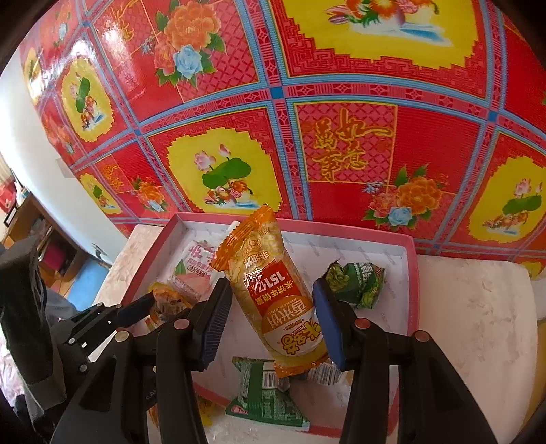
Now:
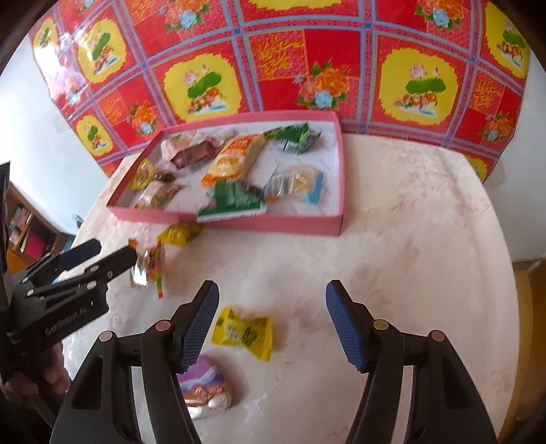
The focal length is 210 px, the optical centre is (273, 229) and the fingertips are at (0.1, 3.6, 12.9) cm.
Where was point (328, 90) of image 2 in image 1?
[410, 206]
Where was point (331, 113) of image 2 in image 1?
[406, 236]
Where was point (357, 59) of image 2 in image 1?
[463, 167]
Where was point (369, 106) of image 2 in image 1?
[453, 226]
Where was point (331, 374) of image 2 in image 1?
out of view
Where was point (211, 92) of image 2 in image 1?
[236, 185]
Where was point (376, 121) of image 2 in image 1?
[455, 241]
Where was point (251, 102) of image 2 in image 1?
[296, 208]
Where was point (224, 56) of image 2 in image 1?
[255, 136]
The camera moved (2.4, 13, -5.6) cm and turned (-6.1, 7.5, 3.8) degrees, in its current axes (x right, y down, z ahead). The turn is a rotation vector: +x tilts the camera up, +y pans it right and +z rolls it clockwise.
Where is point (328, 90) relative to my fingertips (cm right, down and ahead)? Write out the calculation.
In image 1: (410, 206)
Lens distortion: too large to triangulate
Depth by eye ≈ 21.3 cm
Right of the camera ≈ 6.8 cm
Down from the camera ≈ -17.2 cm
From the fingertips = (right, down, depth) - fingertips = (6.8, -17.2, 21.3) - (0.1, 3.6, 12.9) = (6.7, -20.8, 8.4) cm
If I closed now, would that point be between the fingertips? no
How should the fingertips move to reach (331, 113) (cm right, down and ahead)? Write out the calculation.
In image 1: (406, 236)
Lens distortion: too large to triangulate
Depth by eye ≈ 23.1 cm
Right of the camera ≈ 7.4 cm
Down from the camera ≈ -14.7 cm
From the fingertips = (right, down, depth) - fingertips = (7.4, -14.7, 23.1) - (0.1, 3.6, 12.9) = (7.3, -18.3, 10.2) cm
If I closed now, would that point be between the fingertips? no
